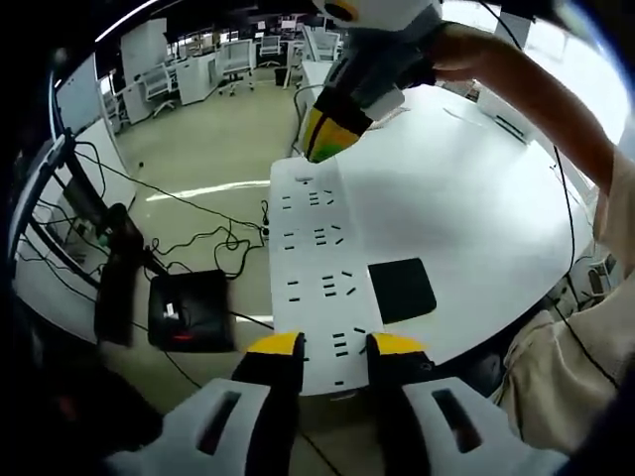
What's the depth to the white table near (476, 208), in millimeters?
240 mm
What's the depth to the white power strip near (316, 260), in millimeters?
155 mm
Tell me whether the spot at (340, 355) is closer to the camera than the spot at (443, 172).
yes
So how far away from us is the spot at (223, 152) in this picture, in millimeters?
1467 mm
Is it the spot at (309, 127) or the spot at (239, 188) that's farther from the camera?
the spot at (239, 188)
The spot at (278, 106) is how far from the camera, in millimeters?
2119 mm
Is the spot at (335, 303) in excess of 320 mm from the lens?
no
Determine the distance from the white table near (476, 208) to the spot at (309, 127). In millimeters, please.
242 mm
